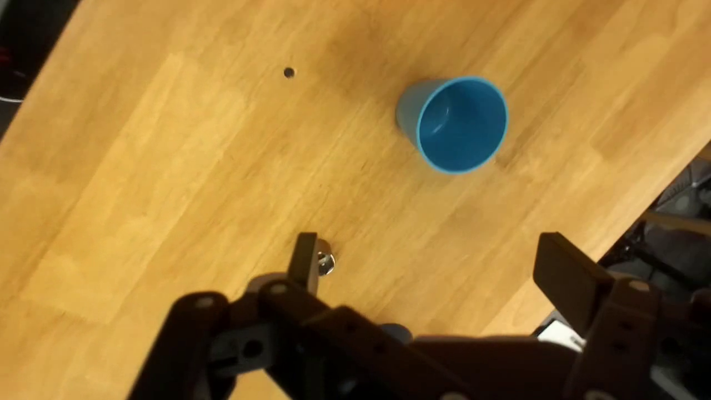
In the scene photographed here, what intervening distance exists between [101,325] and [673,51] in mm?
631

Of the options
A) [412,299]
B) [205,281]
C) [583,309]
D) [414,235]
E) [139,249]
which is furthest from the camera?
[412,299]

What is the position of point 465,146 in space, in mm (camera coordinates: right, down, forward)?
(93, -48, 351)

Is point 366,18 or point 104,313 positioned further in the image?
point 104,313

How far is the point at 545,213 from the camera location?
0.463m

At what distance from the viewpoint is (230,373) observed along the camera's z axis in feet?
0.362

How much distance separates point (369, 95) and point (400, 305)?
0.239 meters

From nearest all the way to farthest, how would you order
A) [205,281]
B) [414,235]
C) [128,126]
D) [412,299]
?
[128,126], [205,281], [414,235], [412,299]

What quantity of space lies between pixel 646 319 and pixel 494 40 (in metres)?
0.337

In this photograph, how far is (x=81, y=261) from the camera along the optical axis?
14.43 inches

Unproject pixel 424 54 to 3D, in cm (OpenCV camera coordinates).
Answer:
(6.1, -13.3, 36.7)

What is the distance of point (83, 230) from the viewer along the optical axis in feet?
1.173

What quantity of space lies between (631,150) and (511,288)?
0.204 metres

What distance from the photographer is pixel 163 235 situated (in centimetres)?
37.6

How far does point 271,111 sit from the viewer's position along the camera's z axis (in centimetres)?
35.8

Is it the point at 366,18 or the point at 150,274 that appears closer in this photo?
the point at 366,18

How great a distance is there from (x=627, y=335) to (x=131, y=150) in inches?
14.29

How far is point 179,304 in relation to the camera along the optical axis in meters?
0.106

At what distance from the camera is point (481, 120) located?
1.123 ft

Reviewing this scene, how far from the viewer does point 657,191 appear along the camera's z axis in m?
0.483

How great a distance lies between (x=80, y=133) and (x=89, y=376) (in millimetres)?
248

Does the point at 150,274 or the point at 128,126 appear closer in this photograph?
the point at 128,126

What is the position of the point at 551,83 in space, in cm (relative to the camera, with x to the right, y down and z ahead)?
(19.2, -11.7, 40.3)
